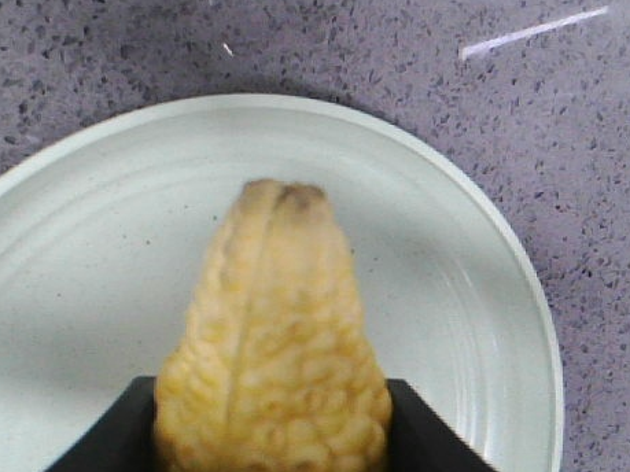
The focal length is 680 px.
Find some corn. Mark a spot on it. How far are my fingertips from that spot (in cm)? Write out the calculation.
Where the fingertips would meet: pixel (274, 429), depth ≈ 12.0 cm
Corn: pixel (271, 424), depth ≈ 9.6 cm
Ahead = object depth - fingertip depth = 9.6 - 12.0 = -2.4 cm
Right of the fingertips ≈ -0.1 cm
Down from the fingertips ≈ -0.7 cm
Distance = √(ahead² + right² + down²) = √((-2.4)² + (-0.1)² + (-0.7)²) = 2.5 cm
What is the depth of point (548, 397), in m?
0.215
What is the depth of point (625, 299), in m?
0.235
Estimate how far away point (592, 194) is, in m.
0.221
